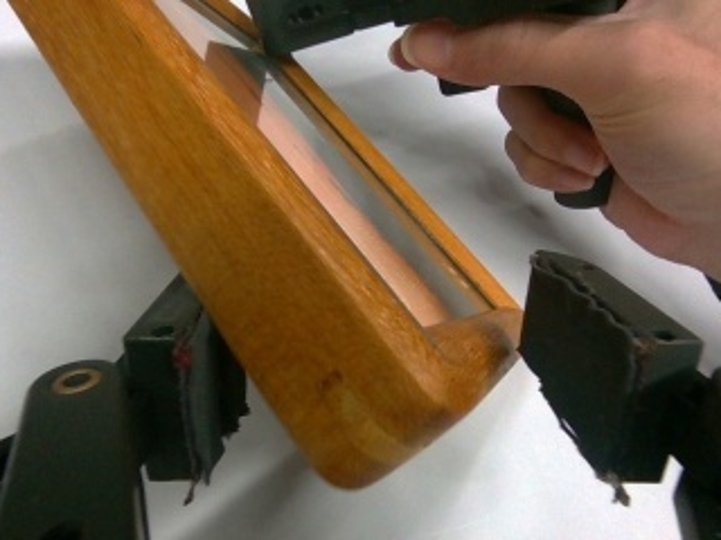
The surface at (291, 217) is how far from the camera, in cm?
Roughly 6.9cm.
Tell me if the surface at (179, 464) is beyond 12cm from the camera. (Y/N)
N.
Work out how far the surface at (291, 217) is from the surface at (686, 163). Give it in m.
Roughly 0.124m.
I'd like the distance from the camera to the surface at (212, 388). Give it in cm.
Roughly 7.7cm.
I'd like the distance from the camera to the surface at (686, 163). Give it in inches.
Roughly 5.5in.
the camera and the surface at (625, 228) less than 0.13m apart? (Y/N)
N.
